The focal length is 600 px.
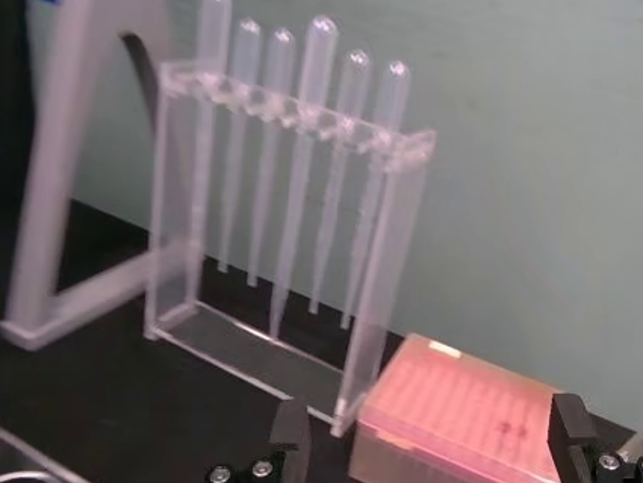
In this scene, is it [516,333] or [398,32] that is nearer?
[398,32]

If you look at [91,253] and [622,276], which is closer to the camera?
[91,253]

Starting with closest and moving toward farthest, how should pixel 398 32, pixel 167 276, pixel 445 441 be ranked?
1. pixel 445 441
2. pixel 167 276
3. pixel 398 32

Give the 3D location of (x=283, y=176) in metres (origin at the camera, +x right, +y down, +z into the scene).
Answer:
(-0.050, -0.090, 0.825)

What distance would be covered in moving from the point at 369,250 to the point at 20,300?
0.727 ft

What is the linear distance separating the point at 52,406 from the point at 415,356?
0.211 m

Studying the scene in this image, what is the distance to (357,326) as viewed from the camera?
0.331 meters

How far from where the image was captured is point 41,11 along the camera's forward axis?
889 millimetres

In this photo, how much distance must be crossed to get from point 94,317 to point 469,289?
477 millimetres

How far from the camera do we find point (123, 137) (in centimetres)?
93.7

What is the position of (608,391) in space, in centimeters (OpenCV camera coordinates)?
(36.1, 18.9, 71.8)

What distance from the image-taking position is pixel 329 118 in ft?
1.073

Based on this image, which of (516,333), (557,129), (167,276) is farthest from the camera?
(516,333)

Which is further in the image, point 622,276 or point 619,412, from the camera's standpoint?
point 619,412

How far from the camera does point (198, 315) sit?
1.443ft

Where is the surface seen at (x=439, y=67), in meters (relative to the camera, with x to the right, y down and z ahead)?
(0.137, -0.202, 0.674)

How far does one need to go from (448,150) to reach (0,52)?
2.138ft

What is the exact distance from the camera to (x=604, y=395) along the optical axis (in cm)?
72.3

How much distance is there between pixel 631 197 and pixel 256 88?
0.471 metres

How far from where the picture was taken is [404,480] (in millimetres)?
324

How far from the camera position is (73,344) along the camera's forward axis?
1.337 ft

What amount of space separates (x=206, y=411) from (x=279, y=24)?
0.536m

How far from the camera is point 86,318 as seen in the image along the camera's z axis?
428mm
